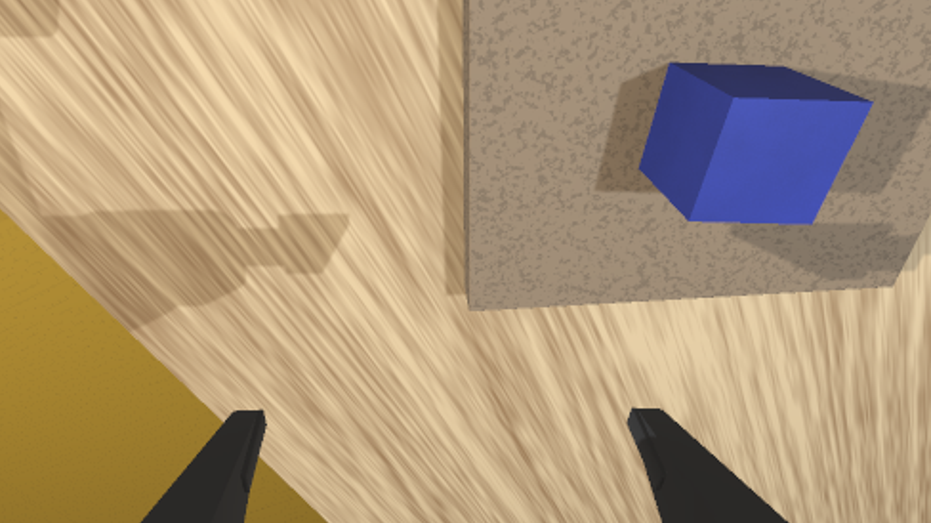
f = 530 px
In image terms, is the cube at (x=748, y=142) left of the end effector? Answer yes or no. No
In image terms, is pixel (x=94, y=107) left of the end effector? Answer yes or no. Yes
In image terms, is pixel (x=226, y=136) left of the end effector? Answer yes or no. Yes
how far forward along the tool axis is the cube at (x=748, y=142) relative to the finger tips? Approximately 0.093 m
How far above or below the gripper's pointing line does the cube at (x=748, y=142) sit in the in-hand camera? Up by 0.027 m
